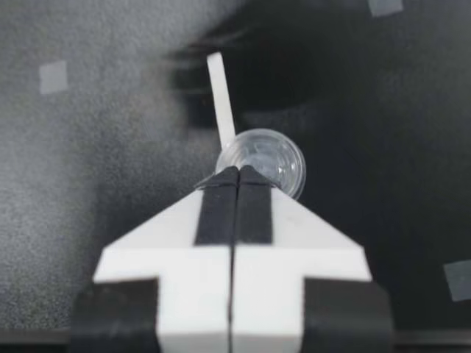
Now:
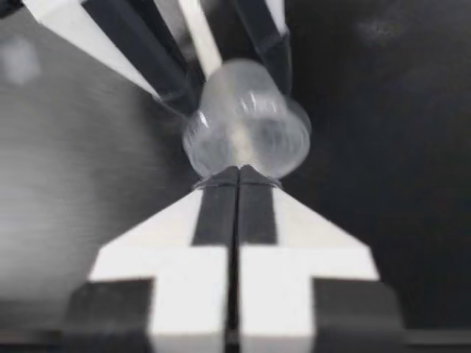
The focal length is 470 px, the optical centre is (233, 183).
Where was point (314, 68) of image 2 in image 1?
[309, 140]
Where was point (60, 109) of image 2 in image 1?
[78, 123]
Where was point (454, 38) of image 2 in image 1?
[423, 143]
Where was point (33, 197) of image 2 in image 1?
[34, 196]
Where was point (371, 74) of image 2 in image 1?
[354, 156]
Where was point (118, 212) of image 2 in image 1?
[113, 226]
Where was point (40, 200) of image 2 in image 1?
[40, 200]
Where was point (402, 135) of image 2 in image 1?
[370, 211]
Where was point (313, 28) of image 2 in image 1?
[314, 108]
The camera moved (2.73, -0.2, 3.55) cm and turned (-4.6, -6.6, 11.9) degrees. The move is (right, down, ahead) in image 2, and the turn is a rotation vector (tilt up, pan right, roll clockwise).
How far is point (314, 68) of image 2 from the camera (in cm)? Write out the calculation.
Match in image 1: (309, 140)
Lens distortion: small
Corrected for the turn = (309, 140) rotated by (4.6, 6.6, -11.9) degrees = (352, 79)
Shift in x = 352 − 314 = 38 px
Pixels from centre = 352 − 233 = 119 px
Depth = (focal length × move right − pixels from centre × move ahead) / shift = (470 × 2.73 − 119 × 3.55) / 38 = (1283.1 − 422.45) / 38 = 860.65 / 38 = 22.6 cm
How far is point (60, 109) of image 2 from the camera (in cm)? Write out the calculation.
Match in image 1: (78, 123)
Lens distortion: small
Corrected for the turn = (78, 123) rotated by (4.6, 6.6, -11.9) degrees = (122, 114)
Shift in x = 122 − 60 = 62 px
Pixels from centre = 122 − 233 = -111 px
Depth = (focal length × move right − pixels from centre × move ahead) / shift = (470 × 2.73 − (-111) × 3.55) / 62 = (1283.1 − (-394.05)) / 62 = 1677.15 / 62 = 27.1 cm
